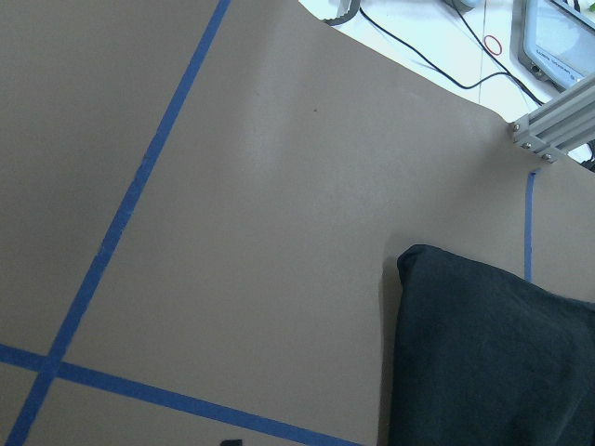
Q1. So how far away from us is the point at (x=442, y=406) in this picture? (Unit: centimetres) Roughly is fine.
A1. 37

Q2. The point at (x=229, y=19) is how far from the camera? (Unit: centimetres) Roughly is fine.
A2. 42

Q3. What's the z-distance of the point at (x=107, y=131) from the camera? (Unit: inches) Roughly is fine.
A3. 13

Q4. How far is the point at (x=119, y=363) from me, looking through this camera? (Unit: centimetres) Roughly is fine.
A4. 29

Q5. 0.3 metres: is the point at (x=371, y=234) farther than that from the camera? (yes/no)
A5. Yes.

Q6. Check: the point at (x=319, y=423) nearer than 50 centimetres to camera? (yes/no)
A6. Yes.

